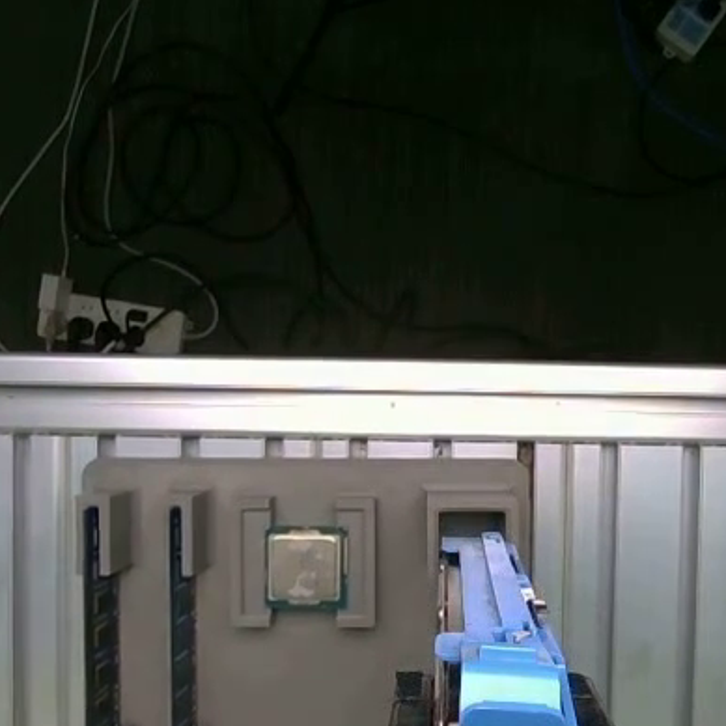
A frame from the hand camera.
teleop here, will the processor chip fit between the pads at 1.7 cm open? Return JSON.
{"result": false}

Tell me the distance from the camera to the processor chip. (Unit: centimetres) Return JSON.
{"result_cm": 33.0}

